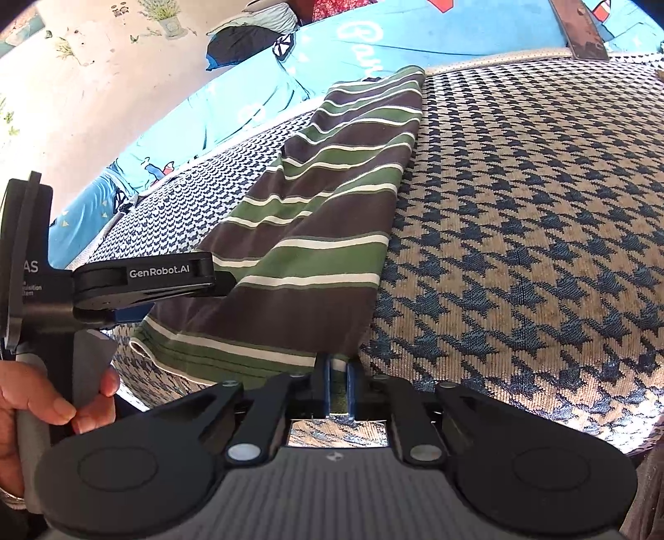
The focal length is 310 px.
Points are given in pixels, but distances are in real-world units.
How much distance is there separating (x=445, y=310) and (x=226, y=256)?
195 millimetres

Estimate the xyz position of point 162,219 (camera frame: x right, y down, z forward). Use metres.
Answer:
(-0.325, -0.131, 0.514)

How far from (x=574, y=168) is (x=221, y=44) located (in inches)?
68.93

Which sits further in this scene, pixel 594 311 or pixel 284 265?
pixel 284 265

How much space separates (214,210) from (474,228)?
35.1 cm

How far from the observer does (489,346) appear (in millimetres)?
132

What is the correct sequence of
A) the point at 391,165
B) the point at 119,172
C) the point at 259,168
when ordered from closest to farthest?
the point at 391,165 < the point at 259,168 < the point at 119,172

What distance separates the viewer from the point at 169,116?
653 mm

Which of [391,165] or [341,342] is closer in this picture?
[341,342]

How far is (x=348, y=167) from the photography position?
0.909 ft

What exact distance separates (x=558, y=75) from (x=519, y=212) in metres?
0.339

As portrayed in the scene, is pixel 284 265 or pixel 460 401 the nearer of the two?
pixel 460 401

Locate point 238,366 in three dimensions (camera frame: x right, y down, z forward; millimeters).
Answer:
(-60, 49, 185)

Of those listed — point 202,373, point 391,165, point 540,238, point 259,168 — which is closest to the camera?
point 540,238

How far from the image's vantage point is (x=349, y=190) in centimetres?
22.5

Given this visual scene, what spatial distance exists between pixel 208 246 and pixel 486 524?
0.957 ft

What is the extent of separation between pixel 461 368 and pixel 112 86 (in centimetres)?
181.2

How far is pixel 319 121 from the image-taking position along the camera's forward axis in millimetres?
369

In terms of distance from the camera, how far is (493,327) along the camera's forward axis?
0.439 ft

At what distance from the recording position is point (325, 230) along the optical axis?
0.688ft

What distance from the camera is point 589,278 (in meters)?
0.116

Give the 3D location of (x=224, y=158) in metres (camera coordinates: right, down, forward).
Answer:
(-0.232, -0.275, 0.585)

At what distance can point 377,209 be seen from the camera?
0.201m
